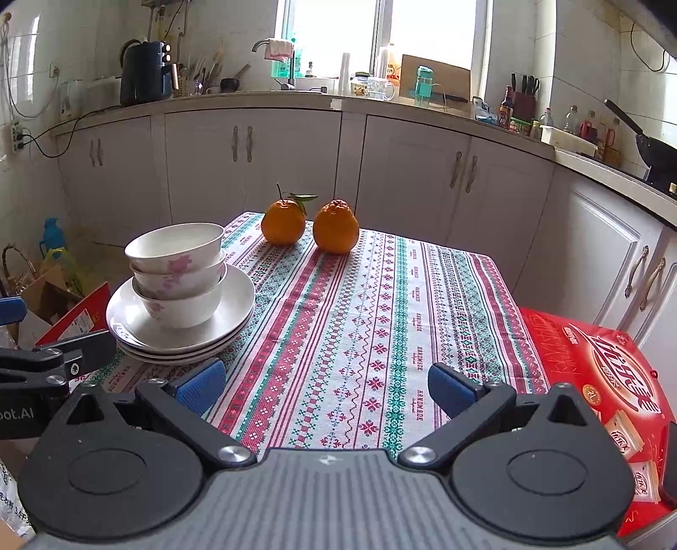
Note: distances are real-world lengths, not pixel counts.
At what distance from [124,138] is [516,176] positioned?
1.670 m

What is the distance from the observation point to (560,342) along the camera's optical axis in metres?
0.411

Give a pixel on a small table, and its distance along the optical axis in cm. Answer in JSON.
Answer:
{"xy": [381, 305], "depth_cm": 44.0}

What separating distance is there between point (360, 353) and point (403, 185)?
90.1cm

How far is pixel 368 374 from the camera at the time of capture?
330mm

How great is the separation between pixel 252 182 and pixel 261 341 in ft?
3.194

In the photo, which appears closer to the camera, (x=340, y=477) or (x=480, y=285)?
(x=340, y=477)

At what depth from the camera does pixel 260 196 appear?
1.200 m

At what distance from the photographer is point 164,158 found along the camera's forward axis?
1147mm

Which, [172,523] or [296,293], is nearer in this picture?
[172,523]

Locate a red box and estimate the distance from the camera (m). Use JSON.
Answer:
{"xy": [593, 363], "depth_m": 0.367}

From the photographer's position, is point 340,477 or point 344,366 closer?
point 340,477

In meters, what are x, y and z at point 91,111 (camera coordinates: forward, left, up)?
(1.078, 1.215, 0.925)

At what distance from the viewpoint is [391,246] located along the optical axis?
607 millimetres

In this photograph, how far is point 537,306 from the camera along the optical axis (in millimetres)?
1020

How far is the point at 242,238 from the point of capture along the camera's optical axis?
56.7 centimetres

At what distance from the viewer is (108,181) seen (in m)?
1.235

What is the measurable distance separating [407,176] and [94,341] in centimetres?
112.5

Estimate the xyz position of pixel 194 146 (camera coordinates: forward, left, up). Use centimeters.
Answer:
(110.9, 54.5, 58.7)
